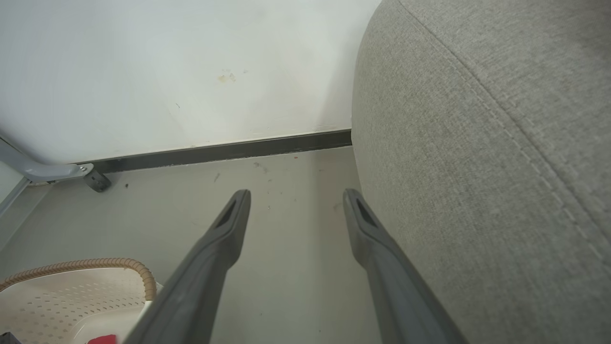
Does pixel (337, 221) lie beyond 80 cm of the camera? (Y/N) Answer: N
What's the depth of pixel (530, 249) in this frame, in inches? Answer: 3.2 in
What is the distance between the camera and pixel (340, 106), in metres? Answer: 0.487 m
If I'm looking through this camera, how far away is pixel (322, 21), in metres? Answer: 0.366 m
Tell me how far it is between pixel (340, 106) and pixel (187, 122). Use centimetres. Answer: 34.6 cm
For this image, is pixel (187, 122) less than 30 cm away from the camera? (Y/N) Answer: N
